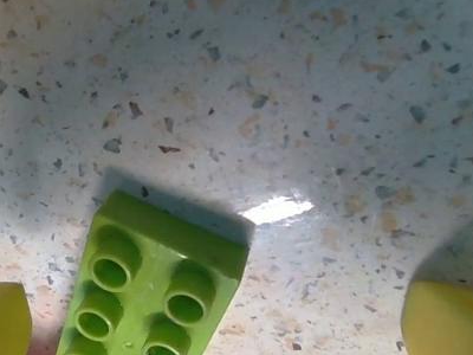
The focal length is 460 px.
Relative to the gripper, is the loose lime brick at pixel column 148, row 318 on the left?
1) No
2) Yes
2
